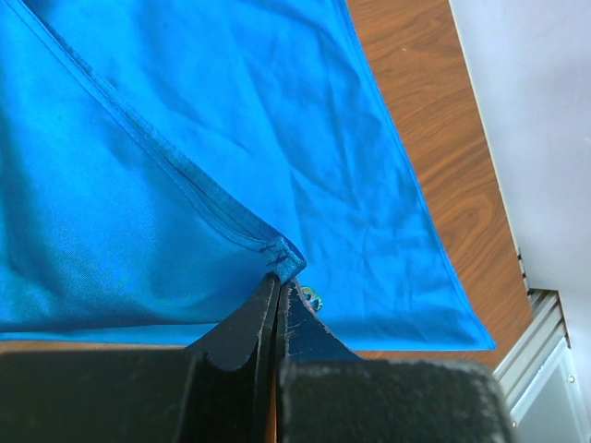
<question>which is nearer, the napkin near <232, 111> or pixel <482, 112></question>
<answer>the napkin near <232, 111></answer>
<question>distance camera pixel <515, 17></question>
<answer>40.2 centimetres</answer>
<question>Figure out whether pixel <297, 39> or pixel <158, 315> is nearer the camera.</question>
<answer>pixel <158, 315></answer>
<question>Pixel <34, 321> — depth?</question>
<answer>19.4 centimetres</answer>
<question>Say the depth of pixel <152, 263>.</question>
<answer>22.7 centimetres</answer>
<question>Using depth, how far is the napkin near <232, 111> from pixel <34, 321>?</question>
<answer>17.8 centimetres</answer>
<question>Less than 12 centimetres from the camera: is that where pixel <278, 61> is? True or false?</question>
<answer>false</answer>
